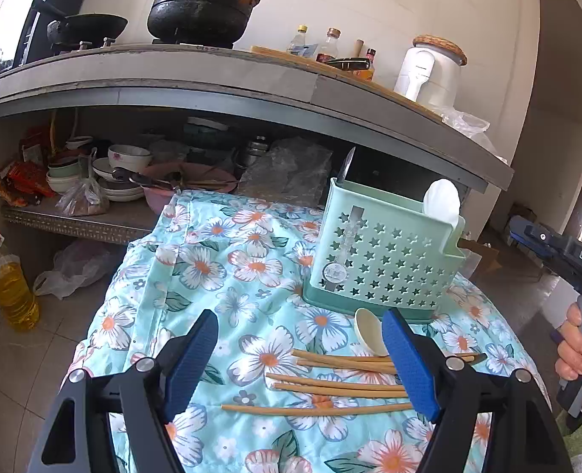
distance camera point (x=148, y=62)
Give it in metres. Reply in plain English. From where the picture was taken, point (x=148, y=62) is about 0.323 metres away.
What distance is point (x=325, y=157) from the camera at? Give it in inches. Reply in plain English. Measured from the camera, point (x=325, y=157) is 26.1 inches away.
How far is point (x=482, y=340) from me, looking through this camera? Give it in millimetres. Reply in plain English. Point (x=482, y=340) appears at a camera distance of 279 millimetres.
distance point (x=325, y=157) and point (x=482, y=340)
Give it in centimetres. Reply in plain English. As the crow flies, point (x=325, y=157) to point (x=482, y=340) is 55.8 centimetres.
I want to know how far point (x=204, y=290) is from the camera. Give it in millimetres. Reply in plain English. Point (x=204, y=290) is at a depth of 271 millimetres.
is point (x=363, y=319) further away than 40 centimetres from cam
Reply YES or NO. NO.
